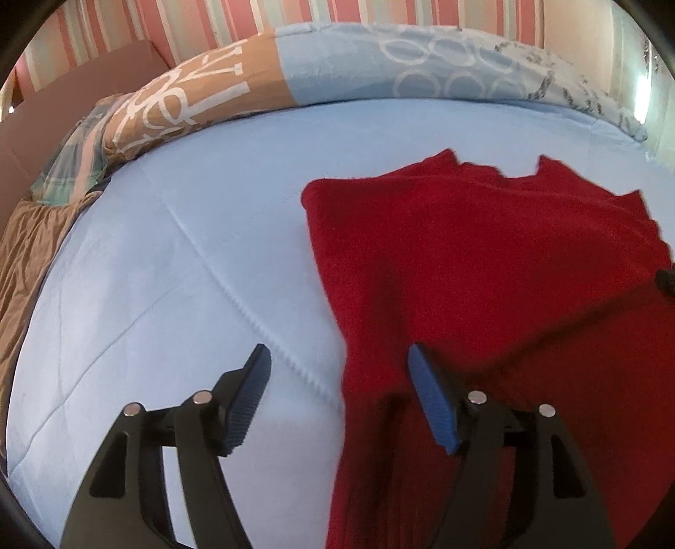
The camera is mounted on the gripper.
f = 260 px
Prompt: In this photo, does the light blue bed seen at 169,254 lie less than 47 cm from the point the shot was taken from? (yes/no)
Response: yes

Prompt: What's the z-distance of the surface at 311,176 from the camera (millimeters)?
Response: 264 mm

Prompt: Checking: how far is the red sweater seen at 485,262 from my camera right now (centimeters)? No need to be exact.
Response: 14 cm

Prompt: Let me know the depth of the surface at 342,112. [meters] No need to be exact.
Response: 0.38 m

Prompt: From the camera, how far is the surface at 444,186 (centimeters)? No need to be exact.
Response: 16 cm

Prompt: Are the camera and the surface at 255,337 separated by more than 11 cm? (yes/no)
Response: yes

